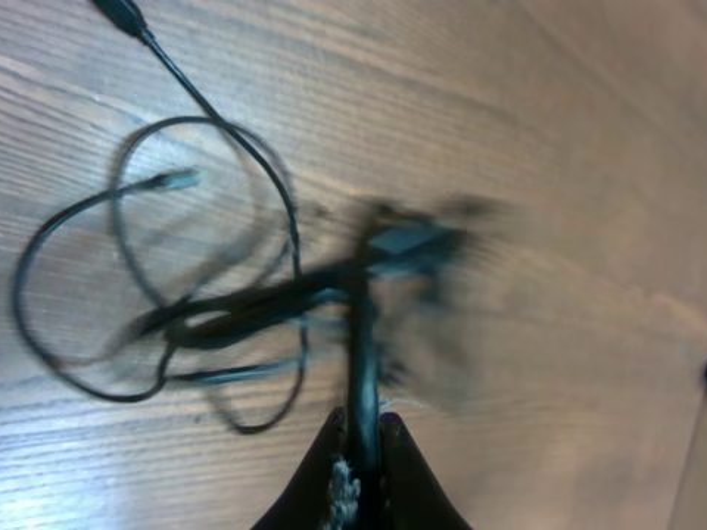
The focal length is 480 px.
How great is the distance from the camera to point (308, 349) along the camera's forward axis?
0.390 meters

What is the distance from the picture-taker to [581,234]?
1.786ft

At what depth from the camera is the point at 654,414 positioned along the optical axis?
27.33 inches

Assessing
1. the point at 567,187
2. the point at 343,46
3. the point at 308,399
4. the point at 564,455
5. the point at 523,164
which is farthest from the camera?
the point at 564,455

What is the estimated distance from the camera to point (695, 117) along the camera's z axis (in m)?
0.636

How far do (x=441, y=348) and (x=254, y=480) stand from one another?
0.203 m

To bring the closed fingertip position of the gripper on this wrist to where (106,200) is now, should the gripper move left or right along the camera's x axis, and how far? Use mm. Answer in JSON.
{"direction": "left", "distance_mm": 157}

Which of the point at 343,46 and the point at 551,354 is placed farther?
the point at 551,354

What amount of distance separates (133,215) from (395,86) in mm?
226

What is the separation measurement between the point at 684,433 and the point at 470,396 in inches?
20.34

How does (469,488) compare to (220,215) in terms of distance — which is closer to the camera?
(220,215)

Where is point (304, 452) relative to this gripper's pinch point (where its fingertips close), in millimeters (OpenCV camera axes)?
(-44, 123, 306)

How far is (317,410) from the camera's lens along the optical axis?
0.401 m

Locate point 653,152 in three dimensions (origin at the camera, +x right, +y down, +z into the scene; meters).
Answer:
(0.386, -0.145, 0.595)

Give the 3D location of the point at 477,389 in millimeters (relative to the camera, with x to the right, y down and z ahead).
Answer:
(130, 130, 494)

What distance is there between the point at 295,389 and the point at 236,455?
66 millimetres

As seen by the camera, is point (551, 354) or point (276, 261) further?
point (551, 354)

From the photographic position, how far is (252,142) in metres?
0.343

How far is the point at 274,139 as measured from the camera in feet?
1.150

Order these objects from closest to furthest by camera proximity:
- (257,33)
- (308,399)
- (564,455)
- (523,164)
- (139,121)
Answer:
(139,121) → (257,33) → (308,399) → (523,164) → (564,455)

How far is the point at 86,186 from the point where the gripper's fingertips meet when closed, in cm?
27.5

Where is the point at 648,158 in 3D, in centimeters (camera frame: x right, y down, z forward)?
(37.7, -13.6, 59.1)

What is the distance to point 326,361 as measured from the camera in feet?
1.309

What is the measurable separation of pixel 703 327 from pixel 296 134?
2.416 ft

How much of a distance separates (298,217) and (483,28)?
0.249 meters

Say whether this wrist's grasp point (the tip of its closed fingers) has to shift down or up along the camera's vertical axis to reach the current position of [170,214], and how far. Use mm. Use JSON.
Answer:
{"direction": "up", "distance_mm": 68}

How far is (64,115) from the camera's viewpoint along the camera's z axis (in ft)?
0.941
